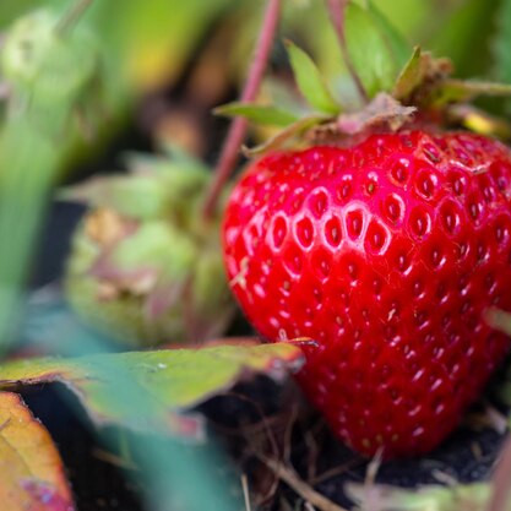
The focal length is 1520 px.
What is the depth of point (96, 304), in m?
0.191
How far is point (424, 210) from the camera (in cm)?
15.4
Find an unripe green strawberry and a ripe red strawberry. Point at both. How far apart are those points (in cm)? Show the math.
Unripe green strawberry: pixel (148, 256), depth ≈ 18.5 cm
Ripe red strawberry: pixel (390, 272), depth ≈ 15.3 cm
Difference in the image plane ≈ 2.9 cm
Depth difference = 18.5 − 15.3 = 3.2 cm
Distance = √(difference in the image plane² + depth difference²) = √(2.9² + 3.2²) = 4.3 cm
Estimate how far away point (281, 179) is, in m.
0.163
